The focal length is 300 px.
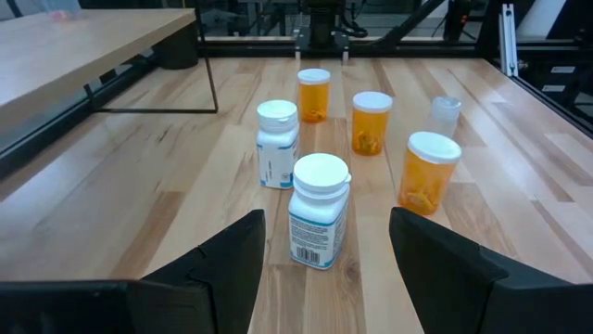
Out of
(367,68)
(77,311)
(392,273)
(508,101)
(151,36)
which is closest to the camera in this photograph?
(77,311)

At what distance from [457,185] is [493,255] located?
28.5 cm

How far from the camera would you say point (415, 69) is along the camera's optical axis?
628 millimetres

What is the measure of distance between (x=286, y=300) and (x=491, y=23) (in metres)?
0.733

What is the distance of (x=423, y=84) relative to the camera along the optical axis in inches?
21.88

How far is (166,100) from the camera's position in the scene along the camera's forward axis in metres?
0.516

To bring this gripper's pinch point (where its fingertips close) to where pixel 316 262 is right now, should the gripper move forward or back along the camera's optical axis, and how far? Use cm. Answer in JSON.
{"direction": "forward", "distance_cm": 12.8}

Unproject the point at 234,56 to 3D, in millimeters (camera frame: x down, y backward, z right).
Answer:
(-271, -714, -154)

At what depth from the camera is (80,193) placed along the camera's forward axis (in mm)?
324

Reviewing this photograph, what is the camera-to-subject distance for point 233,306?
0.071 meters

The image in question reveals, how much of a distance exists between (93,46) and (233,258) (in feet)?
0.868

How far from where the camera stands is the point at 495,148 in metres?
0.379

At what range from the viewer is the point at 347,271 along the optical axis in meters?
0.242

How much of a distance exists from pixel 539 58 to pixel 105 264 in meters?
0.877

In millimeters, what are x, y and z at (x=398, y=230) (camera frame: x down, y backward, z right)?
(20, -98, 32)

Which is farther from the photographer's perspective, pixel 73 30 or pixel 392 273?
pixel 73 30

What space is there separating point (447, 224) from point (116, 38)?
13.70 inches

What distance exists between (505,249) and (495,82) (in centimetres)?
43.1

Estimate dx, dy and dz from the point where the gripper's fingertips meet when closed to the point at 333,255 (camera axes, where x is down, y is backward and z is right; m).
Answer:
(0.048, -0.127, 0.016)

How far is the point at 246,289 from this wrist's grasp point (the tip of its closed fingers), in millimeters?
40

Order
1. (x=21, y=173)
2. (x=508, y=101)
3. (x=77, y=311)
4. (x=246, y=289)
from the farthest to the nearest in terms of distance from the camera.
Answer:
1. (x=508, y=101)
2. (x=21, y=173)
3. (x=246, y=289)
4. (x=77, y=311)

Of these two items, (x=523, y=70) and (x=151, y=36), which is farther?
(x=523, y=70)

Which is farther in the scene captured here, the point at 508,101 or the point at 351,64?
the point at 351,64

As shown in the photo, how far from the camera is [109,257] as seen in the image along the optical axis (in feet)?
0.841

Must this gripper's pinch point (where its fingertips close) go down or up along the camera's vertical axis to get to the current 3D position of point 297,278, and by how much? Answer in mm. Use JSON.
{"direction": "down", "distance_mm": 67}

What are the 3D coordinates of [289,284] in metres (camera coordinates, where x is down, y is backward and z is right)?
(0.089, -0.234, -0.008)

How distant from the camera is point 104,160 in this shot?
0.375 m
